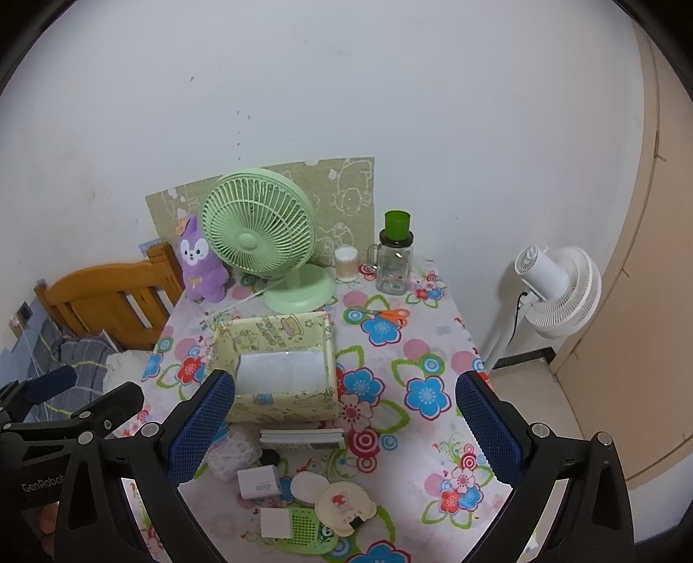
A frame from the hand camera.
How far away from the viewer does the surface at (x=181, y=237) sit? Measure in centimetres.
About 56.7 centimetres
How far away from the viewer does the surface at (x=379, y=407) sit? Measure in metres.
About 0.405 metres
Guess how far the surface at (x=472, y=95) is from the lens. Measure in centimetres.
About 43.0 centimetres
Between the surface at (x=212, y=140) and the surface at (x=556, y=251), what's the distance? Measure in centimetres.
About 96.8 centimetres
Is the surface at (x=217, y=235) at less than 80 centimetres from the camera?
Yes
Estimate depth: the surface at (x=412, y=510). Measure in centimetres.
About 27.2 centimetres
